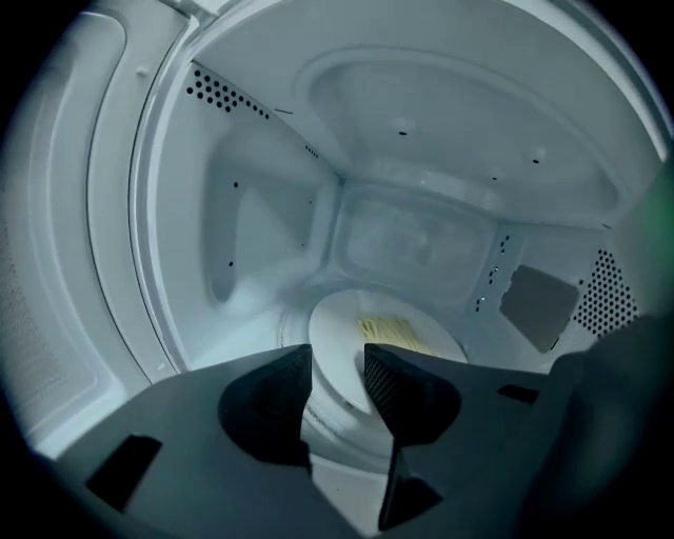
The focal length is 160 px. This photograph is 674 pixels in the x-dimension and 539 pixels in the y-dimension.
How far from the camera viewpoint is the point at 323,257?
0.278 meters

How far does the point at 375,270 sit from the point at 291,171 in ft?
0.674

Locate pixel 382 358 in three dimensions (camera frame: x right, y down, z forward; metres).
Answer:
(0.024, 0.049, 0.078)

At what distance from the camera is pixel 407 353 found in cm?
7.7

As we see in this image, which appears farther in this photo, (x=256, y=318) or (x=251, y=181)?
(x=256, y=318)

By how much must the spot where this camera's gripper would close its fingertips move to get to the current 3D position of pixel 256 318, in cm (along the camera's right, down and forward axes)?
(-9.0, -0.3, 3.5)

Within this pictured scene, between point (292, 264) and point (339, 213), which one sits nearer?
point (292, 264)

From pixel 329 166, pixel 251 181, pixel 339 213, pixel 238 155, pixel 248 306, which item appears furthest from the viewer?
pixel 339 213

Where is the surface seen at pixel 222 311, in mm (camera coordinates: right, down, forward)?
(-96, 36, 113)

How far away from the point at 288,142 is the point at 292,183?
45 millimetres

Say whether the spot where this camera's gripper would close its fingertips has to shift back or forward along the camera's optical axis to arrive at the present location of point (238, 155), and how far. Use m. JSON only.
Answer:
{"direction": "back", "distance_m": 0.022}

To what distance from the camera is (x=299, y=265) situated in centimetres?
23.0

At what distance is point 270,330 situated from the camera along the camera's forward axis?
14.0cm

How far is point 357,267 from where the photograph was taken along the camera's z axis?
28.9 cm

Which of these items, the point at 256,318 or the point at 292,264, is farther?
the point at 292,264

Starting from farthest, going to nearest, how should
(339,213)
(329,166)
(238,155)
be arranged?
(339,213) → (329,166) → (238,155)

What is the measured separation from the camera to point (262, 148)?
105 mm

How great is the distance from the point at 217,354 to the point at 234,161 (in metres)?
0.152

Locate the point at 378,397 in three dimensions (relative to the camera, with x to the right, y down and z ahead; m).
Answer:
(0.024, 0.077, 0.078)

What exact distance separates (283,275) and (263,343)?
3.65 inches

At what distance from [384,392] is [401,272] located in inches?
8.83

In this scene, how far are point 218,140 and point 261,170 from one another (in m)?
0.056

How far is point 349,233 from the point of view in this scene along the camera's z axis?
0.276 m

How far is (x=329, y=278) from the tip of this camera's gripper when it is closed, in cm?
16.3

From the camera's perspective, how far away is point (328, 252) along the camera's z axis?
11.09 inches

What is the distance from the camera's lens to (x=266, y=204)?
0.466 feet
